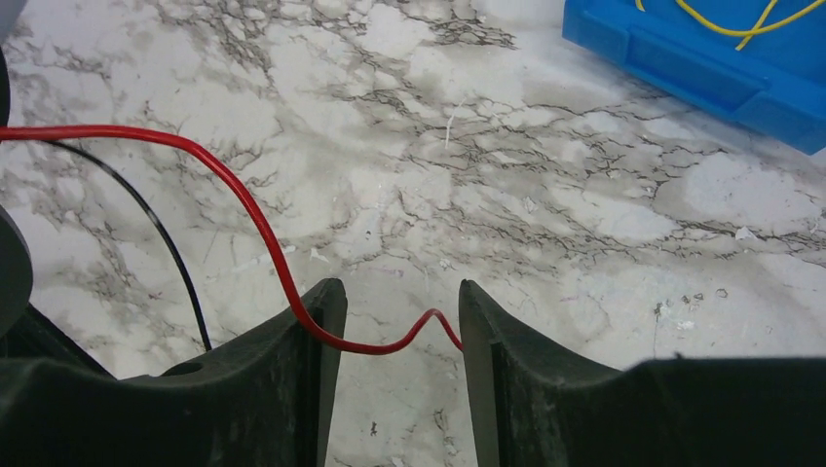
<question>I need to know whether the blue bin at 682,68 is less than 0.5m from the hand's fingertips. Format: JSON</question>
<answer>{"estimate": true}</answer>
